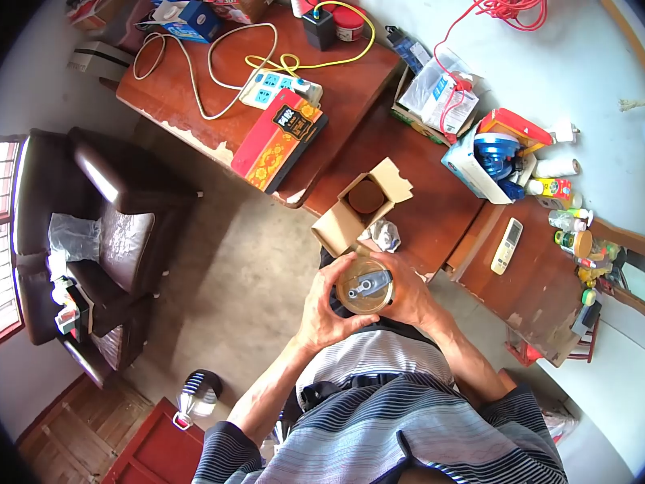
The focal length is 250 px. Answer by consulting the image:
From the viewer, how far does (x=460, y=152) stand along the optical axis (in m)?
0.522

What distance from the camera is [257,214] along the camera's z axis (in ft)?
4.381

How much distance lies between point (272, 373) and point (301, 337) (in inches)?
3.21

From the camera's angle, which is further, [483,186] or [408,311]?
[483,186]

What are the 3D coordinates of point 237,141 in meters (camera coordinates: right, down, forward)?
(-0.216, -0.252, 0.563)

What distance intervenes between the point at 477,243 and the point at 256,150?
59.1 centimetres

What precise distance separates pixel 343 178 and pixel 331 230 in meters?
0.290

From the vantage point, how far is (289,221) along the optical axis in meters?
1.311

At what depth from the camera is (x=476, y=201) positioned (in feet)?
2.157

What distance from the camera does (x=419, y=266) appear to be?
718 mm

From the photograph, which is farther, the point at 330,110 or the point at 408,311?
the point at 330,110

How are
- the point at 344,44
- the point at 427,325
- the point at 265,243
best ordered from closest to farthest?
the point at 427,325
the point at 344,44
the point at 265,243

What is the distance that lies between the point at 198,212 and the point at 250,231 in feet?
1.134

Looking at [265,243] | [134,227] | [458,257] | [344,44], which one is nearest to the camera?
[344,44]

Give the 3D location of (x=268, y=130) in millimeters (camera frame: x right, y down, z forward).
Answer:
(-119, -238, 488)

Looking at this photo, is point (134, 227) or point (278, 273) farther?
point (278, 273)

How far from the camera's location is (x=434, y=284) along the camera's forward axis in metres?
1.381

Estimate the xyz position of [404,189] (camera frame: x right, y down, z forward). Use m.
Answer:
(0.152, -0.098, 0.442)

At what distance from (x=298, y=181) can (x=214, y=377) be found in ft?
5.212

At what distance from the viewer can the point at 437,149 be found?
0.635 m

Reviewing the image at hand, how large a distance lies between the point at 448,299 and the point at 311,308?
1321mm

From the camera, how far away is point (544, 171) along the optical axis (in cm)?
43.9

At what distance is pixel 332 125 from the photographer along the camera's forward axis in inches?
21.59
